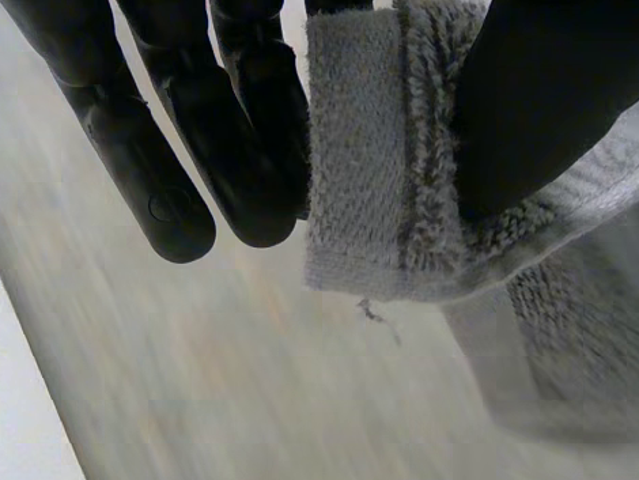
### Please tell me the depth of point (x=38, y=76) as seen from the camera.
Approximately 659 millimetres.

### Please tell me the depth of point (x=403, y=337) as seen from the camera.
Approximately 554 millimetres.

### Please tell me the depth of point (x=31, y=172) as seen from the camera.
Approximately 639 millimetres.

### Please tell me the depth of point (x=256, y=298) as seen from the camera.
Approximately 580 millimetres.

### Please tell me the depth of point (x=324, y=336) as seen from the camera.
Approximately 564 millimetres.

